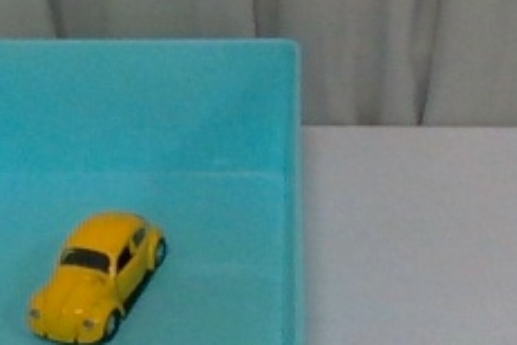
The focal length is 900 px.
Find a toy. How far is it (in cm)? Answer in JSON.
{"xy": [97, 278], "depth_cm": 45.7}
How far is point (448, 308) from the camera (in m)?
0.513
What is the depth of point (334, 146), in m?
0.690
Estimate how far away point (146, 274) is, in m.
0.505
